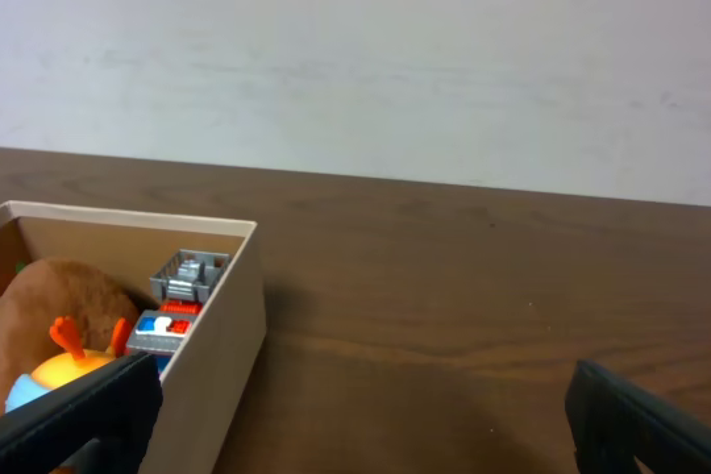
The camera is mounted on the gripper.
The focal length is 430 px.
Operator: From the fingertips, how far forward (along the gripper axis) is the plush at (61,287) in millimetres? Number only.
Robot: 136
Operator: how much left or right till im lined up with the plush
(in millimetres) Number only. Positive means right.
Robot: -171
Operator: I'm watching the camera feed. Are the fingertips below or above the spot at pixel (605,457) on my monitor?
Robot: above
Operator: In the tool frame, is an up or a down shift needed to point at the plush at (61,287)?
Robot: down
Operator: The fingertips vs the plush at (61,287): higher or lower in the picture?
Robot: lower
